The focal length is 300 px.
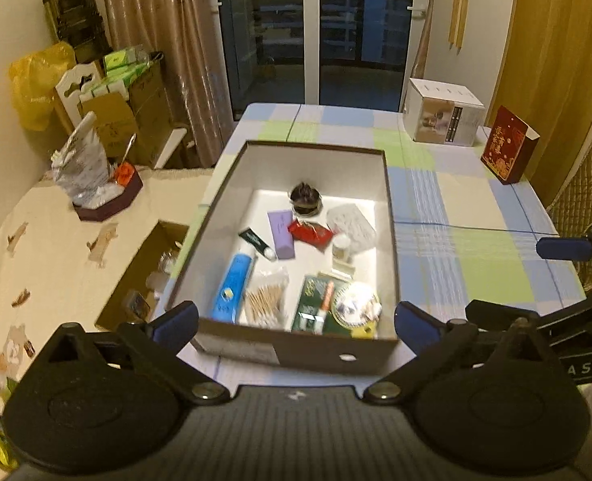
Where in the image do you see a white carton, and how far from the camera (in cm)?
(444, 114), 58.5 cm

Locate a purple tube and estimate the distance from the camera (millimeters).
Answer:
(281,233), 448 millimeters

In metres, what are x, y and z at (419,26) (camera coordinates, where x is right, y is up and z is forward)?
(0.671, 1.184, 1.256)

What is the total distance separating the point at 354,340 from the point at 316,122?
1.841ft

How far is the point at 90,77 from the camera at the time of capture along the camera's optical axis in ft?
2.810

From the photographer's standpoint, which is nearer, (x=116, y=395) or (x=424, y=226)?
(x=116, y=395)

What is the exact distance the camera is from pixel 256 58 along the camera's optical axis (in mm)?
1721

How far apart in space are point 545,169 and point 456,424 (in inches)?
40.92

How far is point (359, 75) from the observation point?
6.157 feet

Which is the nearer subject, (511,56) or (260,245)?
(260,245)

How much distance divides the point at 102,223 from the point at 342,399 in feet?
3.356

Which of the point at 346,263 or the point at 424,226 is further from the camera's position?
the point at 424,226

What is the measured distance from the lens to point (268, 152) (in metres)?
0.465

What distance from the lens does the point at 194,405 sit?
5.8 cm

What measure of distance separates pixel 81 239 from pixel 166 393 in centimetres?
99.7

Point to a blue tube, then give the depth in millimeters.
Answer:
[232,288], 380 millimeters

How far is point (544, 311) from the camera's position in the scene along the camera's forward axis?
1.210ft

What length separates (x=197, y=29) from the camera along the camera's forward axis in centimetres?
113.0

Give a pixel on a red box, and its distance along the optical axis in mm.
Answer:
(507, 151), 529 mm

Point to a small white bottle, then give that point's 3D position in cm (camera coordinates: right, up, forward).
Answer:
[340, 247], at (6.1, -1.0, 41.3)

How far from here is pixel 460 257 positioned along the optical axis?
0.439 meters

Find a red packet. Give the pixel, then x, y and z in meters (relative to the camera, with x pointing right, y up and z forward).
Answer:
(309, 231), at (0.020, 0.013, 0.444)

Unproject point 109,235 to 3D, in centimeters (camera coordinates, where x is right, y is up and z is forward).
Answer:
(-58.7, 1.5, 82.0)
